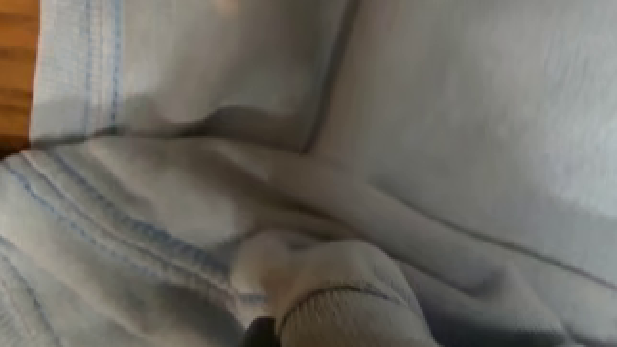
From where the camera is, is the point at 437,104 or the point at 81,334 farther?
the point at 81,334

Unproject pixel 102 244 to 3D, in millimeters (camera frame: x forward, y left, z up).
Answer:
(145, 48, -16)

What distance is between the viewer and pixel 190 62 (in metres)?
0.130

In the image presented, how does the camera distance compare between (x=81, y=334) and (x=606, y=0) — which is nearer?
(x=606, y=0)

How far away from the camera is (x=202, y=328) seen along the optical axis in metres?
0.147

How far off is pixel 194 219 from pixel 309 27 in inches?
1.95

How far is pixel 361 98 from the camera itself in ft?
0.427

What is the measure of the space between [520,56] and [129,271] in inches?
3.85

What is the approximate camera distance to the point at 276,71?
0.429 ft

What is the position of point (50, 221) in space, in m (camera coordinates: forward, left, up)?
(0.144, 0.060, -0.011)

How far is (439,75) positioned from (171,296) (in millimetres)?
78

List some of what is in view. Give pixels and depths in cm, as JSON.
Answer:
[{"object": "T-shirt", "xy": [606, 14], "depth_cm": 11.8}]

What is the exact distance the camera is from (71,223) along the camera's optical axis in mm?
144

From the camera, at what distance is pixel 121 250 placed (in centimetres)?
14.5

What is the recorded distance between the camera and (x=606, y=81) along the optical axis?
12.1 cm

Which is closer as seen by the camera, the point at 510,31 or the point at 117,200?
the point at 510,31

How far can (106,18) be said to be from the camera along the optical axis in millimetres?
132

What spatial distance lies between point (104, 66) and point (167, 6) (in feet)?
0.068
